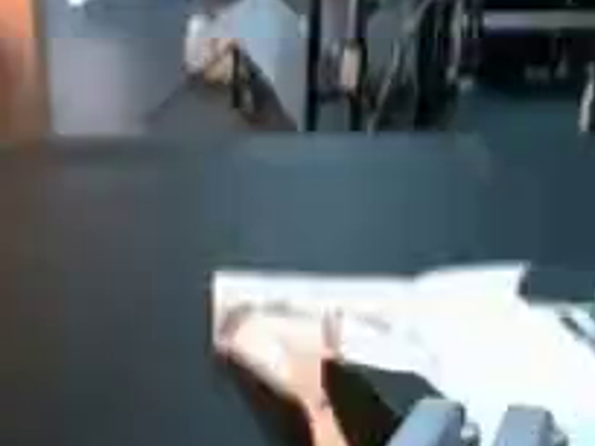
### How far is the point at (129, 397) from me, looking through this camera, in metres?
Close to 0.420 m.

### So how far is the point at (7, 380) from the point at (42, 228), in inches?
I get 6.9 in.

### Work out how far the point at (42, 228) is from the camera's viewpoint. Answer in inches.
The depth is 23.1 in.

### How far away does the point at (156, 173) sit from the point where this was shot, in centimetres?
It's about 68.4 cm away.

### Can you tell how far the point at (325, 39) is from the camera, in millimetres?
Roughly 3798 mm from the viewpoint.

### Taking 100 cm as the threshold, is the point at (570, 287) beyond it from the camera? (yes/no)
No

